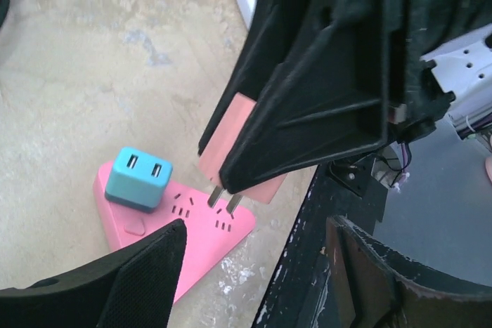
Which side of the pink socket strip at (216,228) is the inner side, facing the teal charger, in the image, left or right?
1: left
2: right
1
Suppose the teal charger stays put and the pink socket strip is blown away from it. Would the pink socket strip drift to the right in the photo?
1: yes
2: no
1
Cutting away the image from the top down, is the pink socket strip gone before the teal charger?
1: no
2: yes
1
